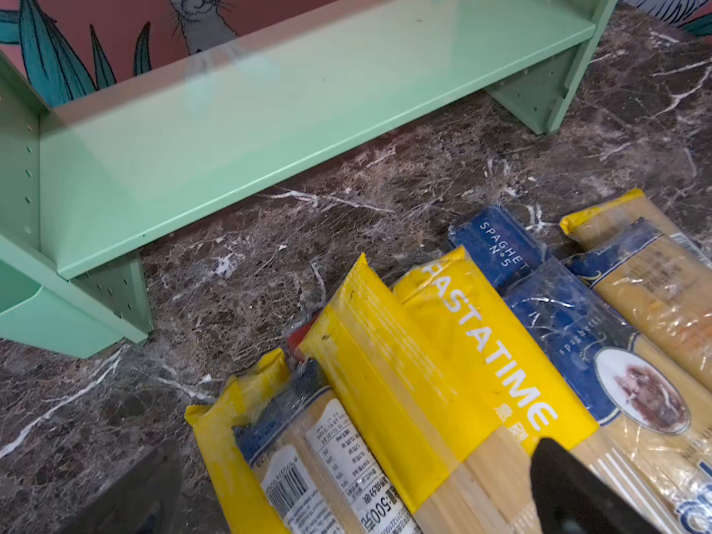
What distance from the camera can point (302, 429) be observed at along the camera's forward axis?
0.24 m

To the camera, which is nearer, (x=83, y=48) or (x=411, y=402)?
(x=411, y=402)

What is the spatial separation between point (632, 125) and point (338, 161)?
1.178 ft

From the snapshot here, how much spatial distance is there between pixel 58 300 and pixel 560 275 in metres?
0.39

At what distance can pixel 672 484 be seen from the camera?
0.694ft

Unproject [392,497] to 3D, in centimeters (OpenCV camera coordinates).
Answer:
(2.2, 13.2, 22.3)

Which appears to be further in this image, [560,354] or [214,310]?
[214,310]

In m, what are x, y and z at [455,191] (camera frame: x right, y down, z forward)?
(0.113, -0.081, 0.404)

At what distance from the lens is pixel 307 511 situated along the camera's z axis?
0.732ft

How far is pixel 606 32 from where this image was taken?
519mm

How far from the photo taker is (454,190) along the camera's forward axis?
0.40 meters

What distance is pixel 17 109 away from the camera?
299mm

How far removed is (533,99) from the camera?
1.369 feet

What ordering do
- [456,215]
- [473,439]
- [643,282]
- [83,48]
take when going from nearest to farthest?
[473,439] → [643,282] → [456,215] → [83,48]

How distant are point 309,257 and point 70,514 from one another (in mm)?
276

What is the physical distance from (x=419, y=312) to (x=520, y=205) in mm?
197

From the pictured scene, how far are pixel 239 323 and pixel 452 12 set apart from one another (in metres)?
0.36

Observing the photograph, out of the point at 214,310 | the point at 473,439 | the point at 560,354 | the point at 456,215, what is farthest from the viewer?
the point at 456,215

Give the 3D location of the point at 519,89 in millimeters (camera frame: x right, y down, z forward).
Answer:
(200, -203, 428)

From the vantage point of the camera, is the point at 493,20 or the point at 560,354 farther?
the point at 493,20

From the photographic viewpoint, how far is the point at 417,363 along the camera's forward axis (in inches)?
9.34

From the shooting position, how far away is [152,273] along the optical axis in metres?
0.39

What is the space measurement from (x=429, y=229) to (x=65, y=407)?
38.1cm
